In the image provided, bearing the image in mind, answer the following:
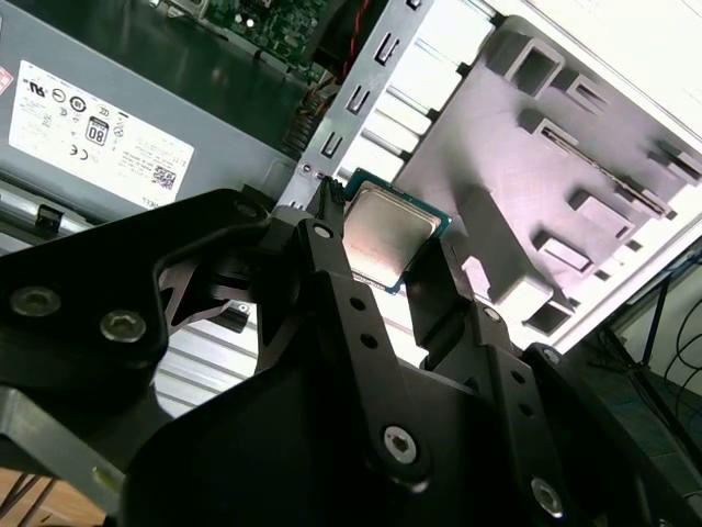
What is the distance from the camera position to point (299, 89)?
1.047 ft

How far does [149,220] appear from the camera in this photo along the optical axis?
0.092 meters

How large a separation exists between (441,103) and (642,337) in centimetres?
140.7

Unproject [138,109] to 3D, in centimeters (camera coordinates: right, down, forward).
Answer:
(-9.5, -6.8, 19.4)

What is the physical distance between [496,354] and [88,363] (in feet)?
0.270

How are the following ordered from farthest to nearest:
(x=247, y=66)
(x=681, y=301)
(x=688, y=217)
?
1. (x=681, y=301)
2. (x=688, y=217)
3. (x=247, y=66)

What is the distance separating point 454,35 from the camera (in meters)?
0.317

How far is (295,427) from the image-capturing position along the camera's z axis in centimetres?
6.8

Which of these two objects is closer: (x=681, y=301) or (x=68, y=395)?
(x=68, y=395)

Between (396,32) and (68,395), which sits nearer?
(68,395)

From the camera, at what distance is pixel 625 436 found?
0.317ft

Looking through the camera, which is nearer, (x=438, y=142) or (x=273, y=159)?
(x=273, y=159)

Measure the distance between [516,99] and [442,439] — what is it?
12.72 inches

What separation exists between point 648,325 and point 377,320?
5.209 feet

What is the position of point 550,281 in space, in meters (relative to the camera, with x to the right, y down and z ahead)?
(0.198, 0.021, 0.428)

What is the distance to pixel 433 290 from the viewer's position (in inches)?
5.59

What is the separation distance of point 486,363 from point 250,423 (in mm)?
57

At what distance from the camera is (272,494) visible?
57mm

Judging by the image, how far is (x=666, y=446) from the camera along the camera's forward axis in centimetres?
192.7

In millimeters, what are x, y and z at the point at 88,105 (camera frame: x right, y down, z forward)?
(-117, -69, 193)

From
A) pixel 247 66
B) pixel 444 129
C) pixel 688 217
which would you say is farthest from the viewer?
pixel 688 217

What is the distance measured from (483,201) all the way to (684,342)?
4.950 feet

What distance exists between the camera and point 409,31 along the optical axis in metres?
0.162
